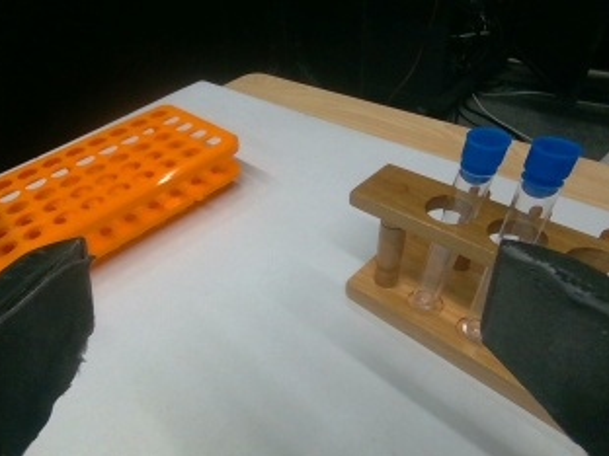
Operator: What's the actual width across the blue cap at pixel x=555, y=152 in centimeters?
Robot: Approx. 1.5 cm.
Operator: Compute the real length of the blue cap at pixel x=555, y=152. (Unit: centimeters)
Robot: Approx. 2.3 cm.
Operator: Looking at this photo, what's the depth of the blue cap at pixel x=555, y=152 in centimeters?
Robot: Approx. 15.6 cm.
